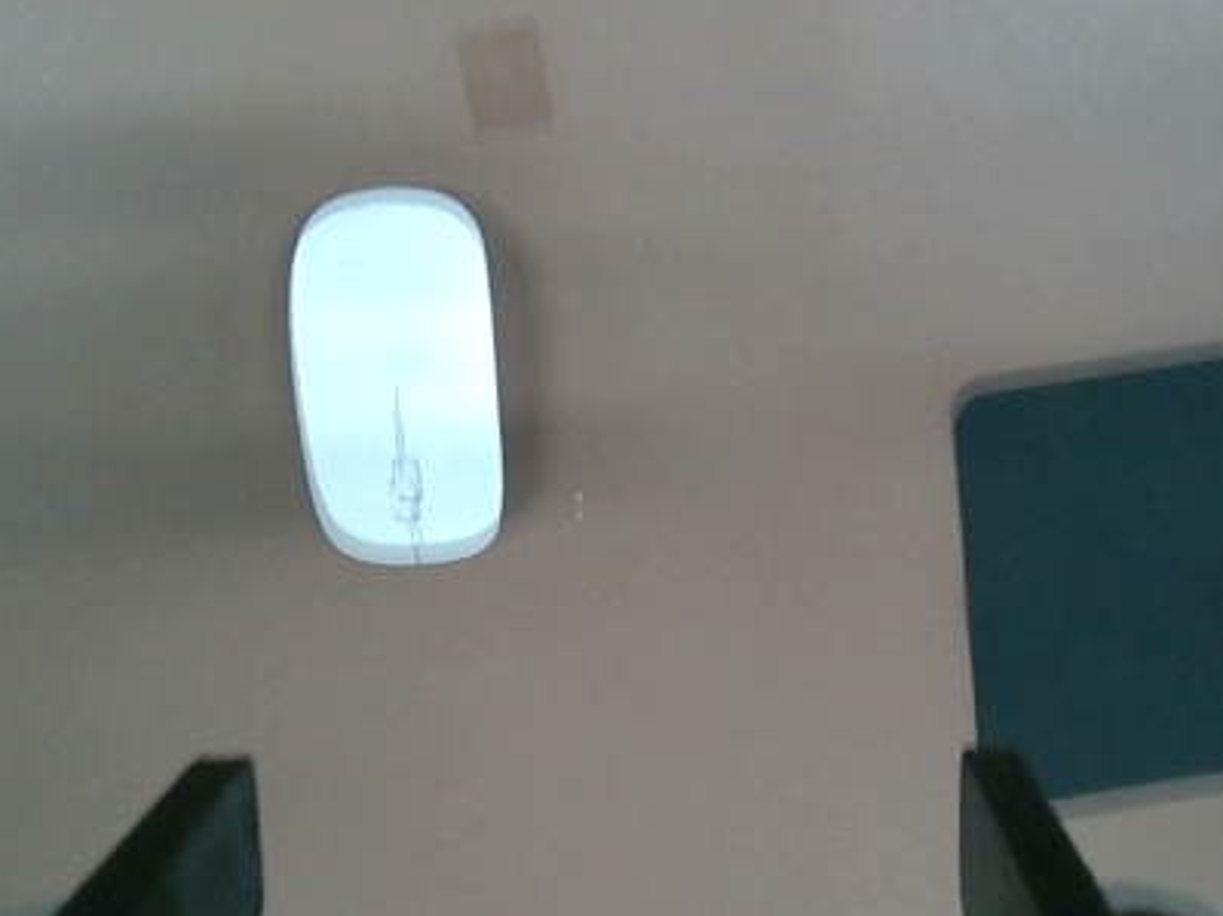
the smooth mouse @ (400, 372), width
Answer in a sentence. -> I'd say 2.5 inches.
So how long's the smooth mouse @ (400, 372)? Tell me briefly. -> About 4.7 inches.
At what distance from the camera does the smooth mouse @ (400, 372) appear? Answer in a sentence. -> I'd estimate 14.1 inches.
